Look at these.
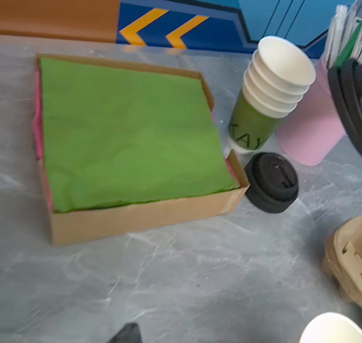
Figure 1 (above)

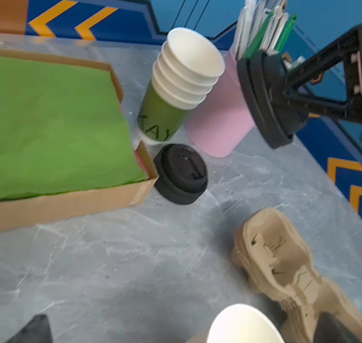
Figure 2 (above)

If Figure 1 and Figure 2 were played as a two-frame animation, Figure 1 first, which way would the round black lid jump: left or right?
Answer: left
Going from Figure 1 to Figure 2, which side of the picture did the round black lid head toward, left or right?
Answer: left
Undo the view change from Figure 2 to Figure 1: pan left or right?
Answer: right
